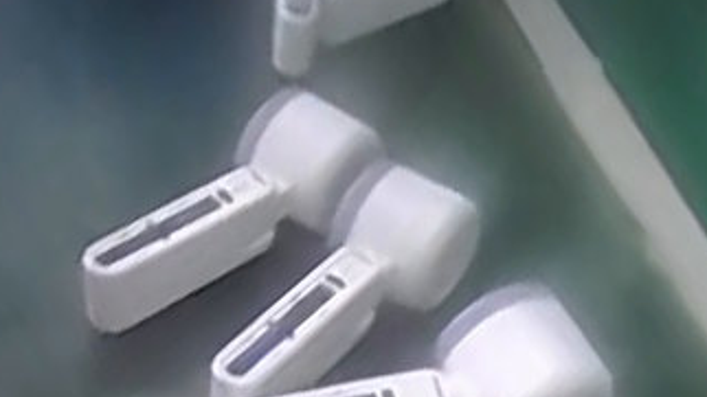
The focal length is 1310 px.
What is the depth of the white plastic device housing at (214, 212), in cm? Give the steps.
Edge pixels: (93, 327), (354, 118)
True size: about 15.3 cm
Size in pixels = sqrt((354 - 93)^2 + (327 - 118)^2) = 334 px
Distance from the camera = focal length * true size / size in pixels = 1310 * 15.3 / 334 = 60.0 cm
